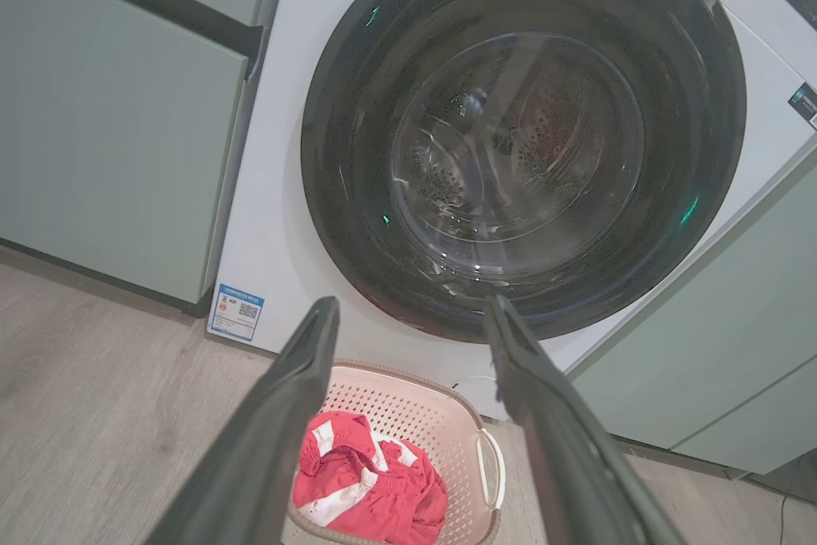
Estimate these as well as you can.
To place the basket at (418,411) at the blue label sticker, would a person move it down or up in the picture?
up
Suppose the fingers open to 5 centimeters. Is the blue label sticker too wide to slip between them?
yes
Which way must the blue label sticker move to reach the basket at (418,411), left or right?
right
From the camera's view, to reach the red garment at (371,490), which way must the blue label sticker travel horizontally?
right
Which way across the photo must the red garment at (371,490) be dragged so that it reaches the washing machine at (516,148)? Answer right or left.
right
